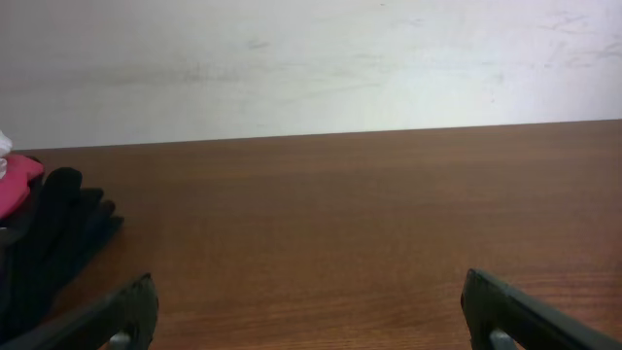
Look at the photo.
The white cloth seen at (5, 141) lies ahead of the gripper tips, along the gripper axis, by 207 millimetres.
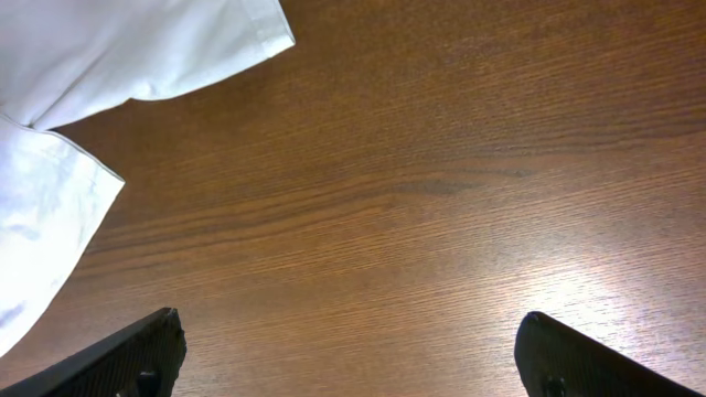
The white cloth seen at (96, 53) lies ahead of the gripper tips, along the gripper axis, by 213 millimetres.
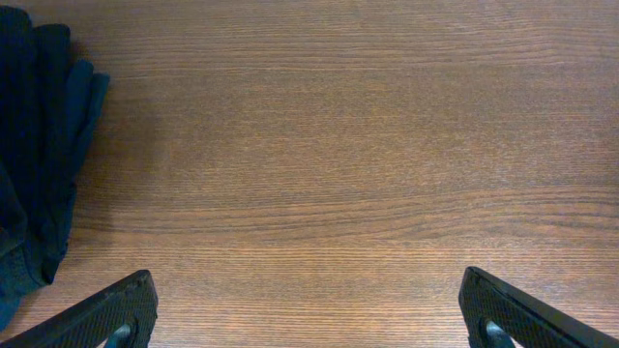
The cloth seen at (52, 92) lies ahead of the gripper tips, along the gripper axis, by 212 millimetres.
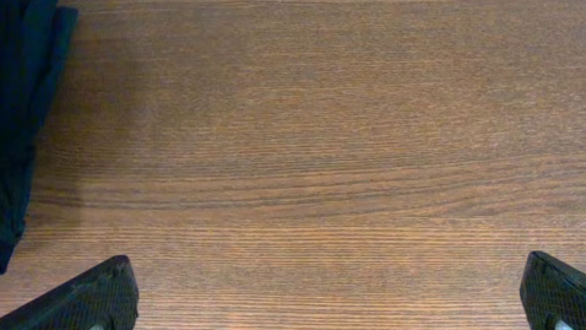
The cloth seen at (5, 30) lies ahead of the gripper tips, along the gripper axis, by 212 millimetres.
